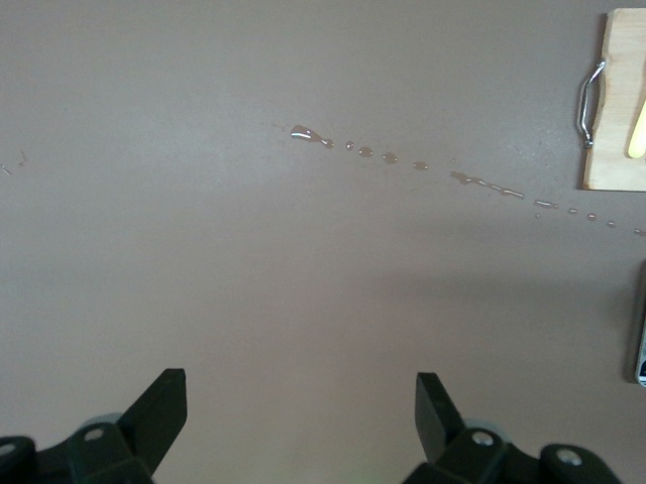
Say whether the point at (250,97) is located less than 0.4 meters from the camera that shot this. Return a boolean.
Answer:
false
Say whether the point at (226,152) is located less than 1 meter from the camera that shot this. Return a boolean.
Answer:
true
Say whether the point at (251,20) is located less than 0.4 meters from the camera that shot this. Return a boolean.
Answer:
false
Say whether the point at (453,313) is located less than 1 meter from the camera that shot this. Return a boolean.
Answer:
true
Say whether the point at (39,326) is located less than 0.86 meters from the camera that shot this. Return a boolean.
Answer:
true
